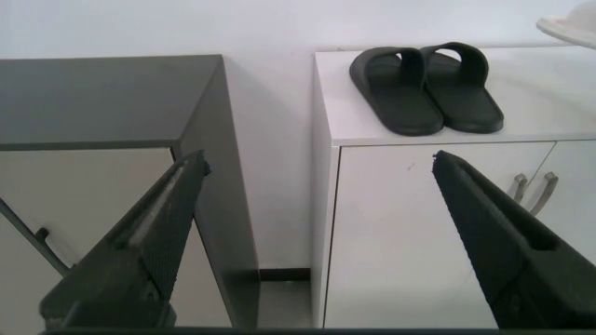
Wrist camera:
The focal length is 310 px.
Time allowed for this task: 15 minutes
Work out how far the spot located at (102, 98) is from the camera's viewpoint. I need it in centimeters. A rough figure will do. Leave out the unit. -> 34
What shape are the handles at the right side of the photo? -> Slim, curved bars
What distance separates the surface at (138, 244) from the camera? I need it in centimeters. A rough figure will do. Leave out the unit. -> 8
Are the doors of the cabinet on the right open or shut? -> The doors of the cabinet on the right are shut.
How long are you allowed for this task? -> 15 minutes
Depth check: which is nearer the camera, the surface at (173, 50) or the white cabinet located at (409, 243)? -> white cabinet located at (409, 243)
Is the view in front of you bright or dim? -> The view is bright, with the white wall and surfaces clearly lit.
